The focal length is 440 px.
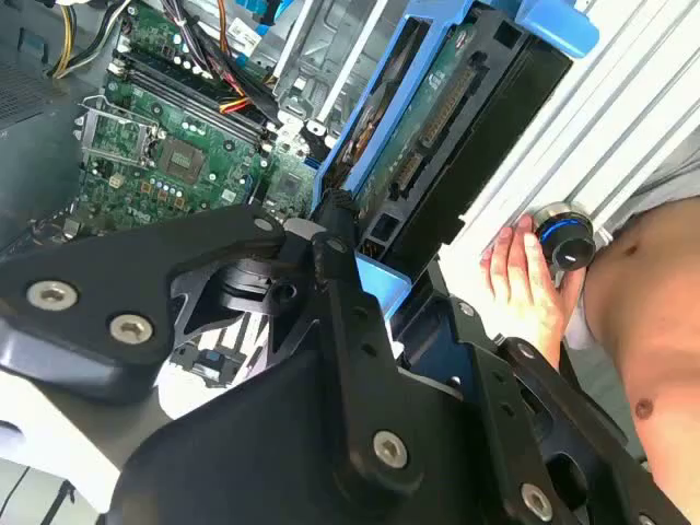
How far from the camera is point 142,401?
0.213ft

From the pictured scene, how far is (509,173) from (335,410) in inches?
18.05

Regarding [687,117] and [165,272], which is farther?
[687,117]

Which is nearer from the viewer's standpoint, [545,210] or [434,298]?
[434,298]

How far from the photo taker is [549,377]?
10.8 centimetres

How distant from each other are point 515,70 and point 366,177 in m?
0.060

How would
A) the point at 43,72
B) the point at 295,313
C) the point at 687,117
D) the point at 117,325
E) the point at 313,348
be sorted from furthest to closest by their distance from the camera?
the point at 687,117 > the point at 43,72 > the point at 295,313 > the point at 313,348 > the point at 117,325

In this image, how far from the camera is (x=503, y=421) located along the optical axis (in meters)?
0.080

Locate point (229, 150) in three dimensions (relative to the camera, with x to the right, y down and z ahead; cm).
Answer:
(-12.1, -11.2, 44.1)

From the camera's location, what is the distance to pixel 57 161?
0.403 m

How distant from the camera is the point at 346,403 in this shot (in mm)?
66

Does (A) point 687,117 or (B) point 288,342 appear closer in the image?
(B) point 288,342

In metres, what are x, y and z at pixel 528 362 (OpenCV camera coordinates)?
(0.046, 0.026, 0.111)

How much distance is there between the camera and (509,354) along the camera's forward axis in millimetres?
113

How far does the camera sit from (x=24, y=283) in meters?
0.062

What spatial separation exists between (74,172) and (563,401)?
0.506 meters

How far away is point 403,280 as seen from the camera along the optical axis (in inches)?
4.95

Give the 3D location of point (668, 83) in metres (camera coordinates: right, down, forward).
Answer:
(0.316, -0.174, 0.422)

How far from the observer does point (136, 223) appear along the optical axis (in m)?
0.487

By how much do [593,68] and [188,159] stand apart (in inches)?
16.18

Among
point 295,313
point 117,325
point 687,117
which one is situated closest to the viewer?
point 117,325

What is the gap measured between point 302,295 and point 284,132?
0.897 feet
